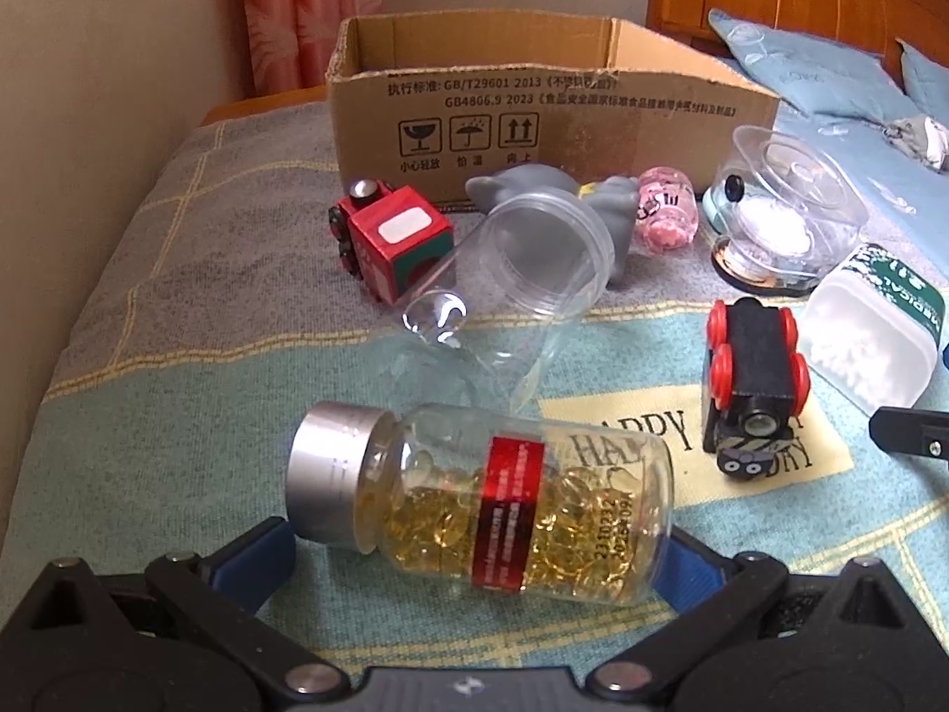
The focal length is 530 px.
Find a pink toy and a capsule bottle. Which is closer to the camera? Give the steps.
Pink toy: at (665, 217), depth ≈ 23.3 cm
Capsule bottle: at (488, 497), depth ≈ 11.4 cm
Compare the depths: 11.4 < 23.3
Answer: capsule bottle
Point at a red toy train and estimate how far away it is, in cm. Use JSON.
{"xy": [393, 245], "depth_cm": 17.2}
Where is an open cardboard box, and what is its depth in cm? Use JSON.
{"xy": [545, 107], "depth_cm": 22.8}
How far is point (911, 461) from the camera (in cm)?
16.5
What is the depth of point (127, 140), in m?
0.29
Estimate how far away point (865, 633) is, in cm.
5.5
